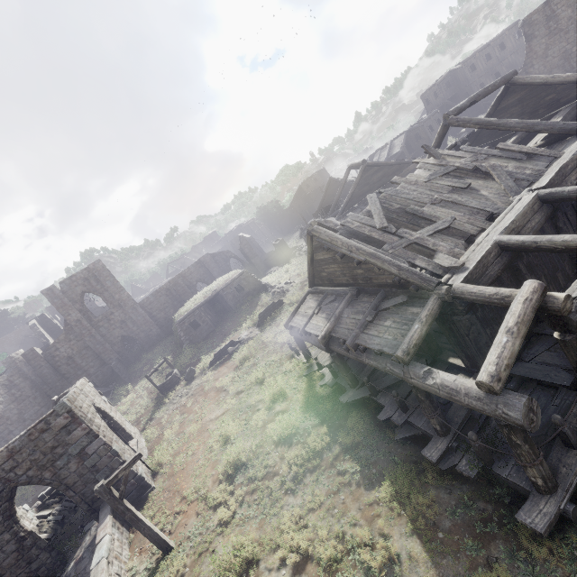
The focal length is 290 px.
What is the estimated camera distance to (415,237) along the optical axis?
973 centimetres

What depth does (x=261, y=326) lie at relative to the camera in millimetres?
23594

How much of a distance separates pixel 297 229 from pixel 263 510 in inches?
2810

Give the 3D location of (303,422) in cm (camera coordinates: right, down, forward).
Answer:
(64, 574, 1236)

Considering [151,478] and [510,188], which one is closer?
[510,188]

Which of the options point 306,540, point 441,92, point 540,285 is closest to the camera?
point 540,285

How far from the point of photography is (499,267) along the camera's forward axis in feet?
26.9

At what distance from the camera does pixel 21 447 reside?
37.5 ft

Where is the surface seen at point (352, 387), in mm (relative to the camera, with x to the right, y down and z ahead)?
(2660, 4074, 11906)

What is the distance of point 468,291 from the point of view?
293 inches

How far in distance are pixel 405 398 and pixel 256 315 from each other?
55.6 ft

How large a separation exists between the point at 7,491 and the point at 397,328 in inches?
619

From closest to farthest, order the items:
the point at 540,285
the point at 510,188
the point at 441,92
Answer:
the point at 540,285 → the point at 510,188 → the point at 441,92

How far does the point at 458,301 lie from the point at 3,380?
34932 mm

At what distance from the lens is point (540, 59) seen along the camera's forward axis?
27250 millimetres

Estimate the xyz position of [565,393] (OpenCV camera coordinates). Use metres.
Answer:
(6.64, 2.52, 6.91)

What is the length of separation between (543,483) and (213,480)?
36.5 feet

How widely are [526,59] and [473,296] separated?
35.5 m

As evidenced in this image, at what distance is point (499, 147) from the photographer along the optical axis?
11391mm

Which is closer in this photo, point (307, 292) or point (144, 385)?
point (307, 292)

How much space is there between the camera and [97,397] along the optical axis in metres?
16.8

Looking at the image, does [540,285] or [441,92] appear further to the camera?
[441,92]

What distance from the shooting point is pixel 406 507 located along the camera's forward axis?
702cm
